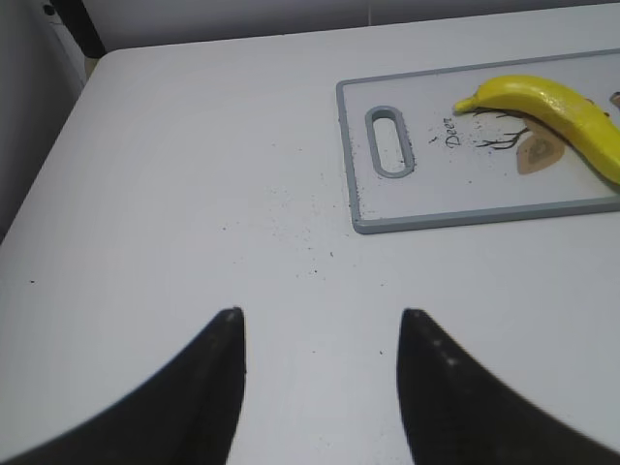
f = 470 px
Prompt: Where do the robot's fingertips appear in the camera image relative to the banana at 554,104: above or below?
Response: In the camera image, the robot's fingertips are below the banana at 554,104.

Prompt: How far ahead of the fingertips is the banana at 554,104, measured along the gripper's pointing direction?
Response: The banana at 554,104 is 370 mm ahead.

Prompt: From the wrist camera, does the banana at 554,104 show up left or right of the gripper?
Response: Should be right.

